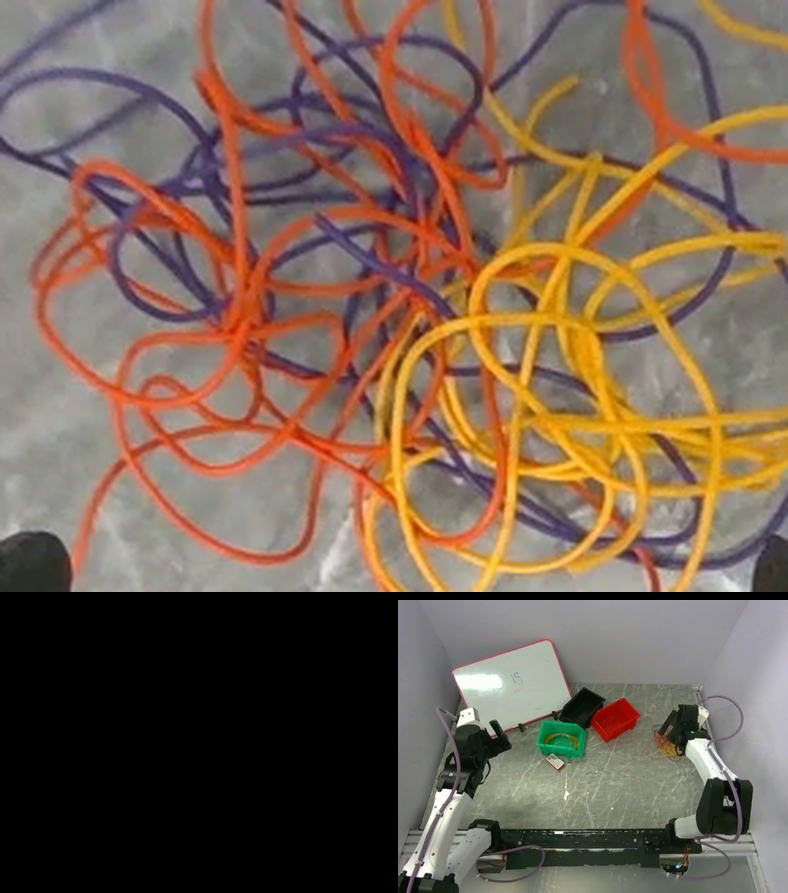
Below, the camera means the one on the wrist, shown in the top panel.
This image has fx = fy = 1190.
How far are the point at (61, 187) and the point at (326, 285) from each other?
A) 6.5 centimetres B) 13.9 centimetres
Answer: A
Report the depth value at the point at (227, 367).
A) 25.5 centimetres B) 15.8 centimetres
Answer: A
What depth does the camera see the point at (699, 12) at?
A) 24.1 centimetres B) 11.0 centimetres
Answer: A
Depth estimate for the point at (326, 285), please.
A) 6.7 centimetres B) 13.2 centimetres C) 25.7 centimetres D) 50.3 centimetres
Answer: C
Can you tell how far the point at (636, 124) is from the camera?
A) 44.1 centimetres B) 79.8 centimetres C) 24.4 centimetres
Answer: C
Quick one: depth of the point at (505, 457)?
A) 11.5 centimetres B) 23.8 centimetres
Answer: B
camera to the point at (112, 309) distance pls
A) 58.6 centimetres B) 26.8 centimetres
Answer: B
